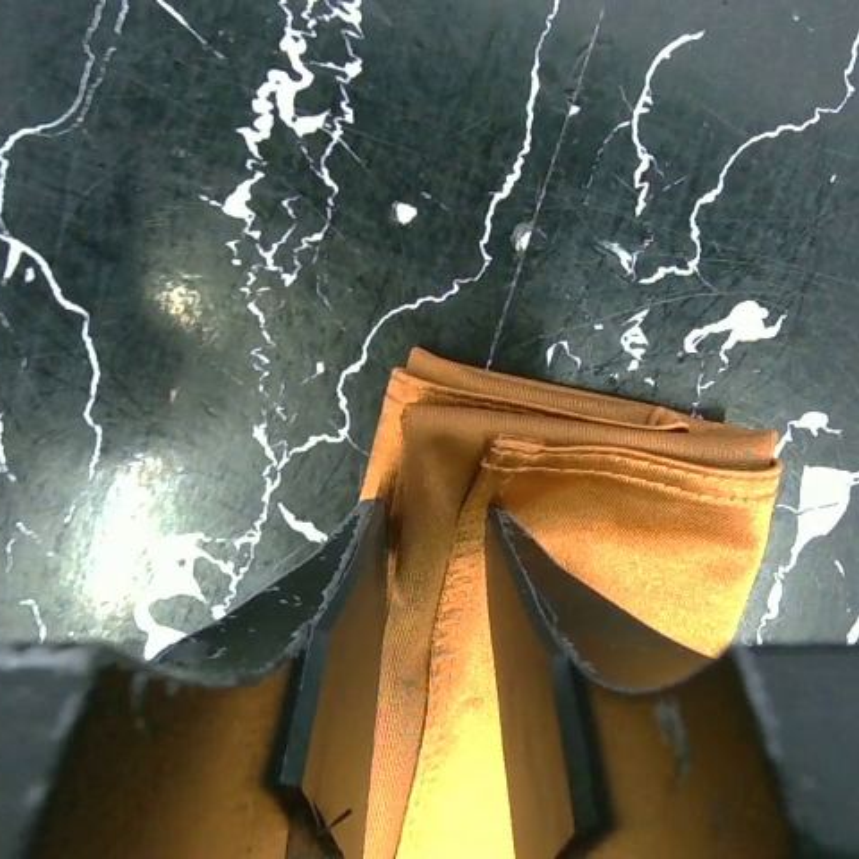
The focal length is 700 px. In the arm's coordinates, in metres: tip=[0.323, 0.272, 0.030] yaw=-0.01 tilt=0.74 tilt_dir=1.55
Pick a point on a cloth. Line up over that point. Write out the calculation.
Cloth: at (648, 500)
Going straight down, the gripper lands at: (430, 516)
Gap right in the picture: about 0.050 m
Gap up in the picture: about 0.002 m
Picture right, in the arm's axes = (cos(yaw), sin(yaw)) = (cos(-0.01), sin(-0.01)) = (1.000, -0.010)
Picture up, in the arm's axes = (-sin(yaw), cos(yaw)) = (0.010, 1.000)
Move = gap right * picture right + gap up * picture up = 0.050 * (1.000, -0.010) + 0.002 * (0.010, 1.000) = (0.050, 0.002) m
Target = tip + move = (0.323, 0.272) + (0.050, 0.002) = (0.373, 0.274) m
Length of the move = sqrt(0.050^2 + 0.002^2) = 0.050 m
Lined up to begin with (within 0.02 m)? 0.050 >= 0.02, so no
